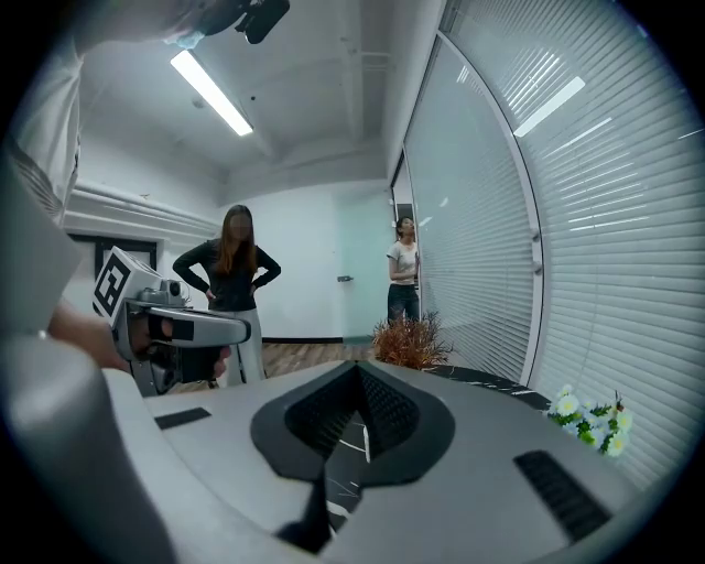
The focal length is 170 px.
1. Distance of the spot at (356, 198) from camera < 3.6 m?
Yep
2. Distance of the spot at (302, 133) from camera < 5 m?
Yep
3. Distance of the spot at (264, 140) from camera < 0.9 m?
Nope
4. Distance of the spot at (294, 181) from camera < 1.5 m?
Nope
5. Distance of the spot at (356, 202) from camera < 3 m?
Yep
